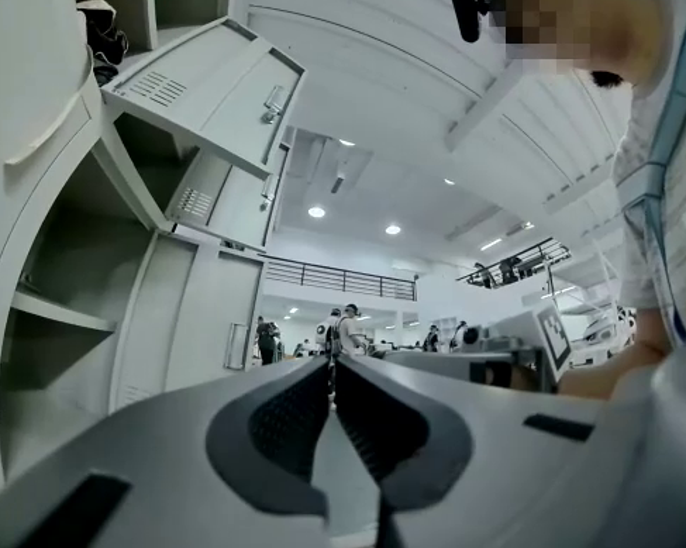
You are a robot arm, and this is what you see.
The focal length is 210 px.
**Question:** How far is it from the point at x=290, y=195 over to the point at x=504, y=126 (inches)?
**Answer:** 191

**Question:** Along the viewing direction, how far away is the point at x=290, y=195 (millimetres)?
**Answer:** 5250

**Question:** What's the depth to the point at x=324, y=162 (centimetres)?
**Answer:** 437

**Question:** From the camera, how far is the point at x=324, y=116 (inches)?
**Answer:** 52

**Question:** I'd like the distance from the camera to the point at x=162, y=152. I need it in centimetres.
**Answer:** 40

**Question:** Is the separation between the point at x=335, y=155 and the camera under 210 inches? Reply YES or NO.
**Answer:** YES

